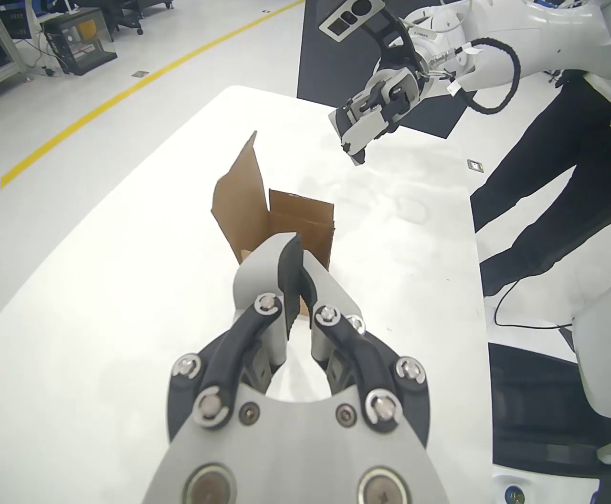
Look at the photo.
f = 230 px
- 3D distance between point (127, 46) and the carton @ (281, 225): 352cm
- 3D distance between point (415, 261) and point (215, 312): 29cm
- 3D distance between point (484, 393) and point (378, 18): 43cm
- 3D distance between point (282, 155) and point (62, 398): 47cm
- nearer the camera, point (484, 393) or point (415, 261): Point (484, 393)
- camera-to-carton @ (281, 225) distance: 26cm
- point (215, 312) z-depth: 28cm
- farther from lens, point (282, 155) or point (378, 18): Point (282, 155)
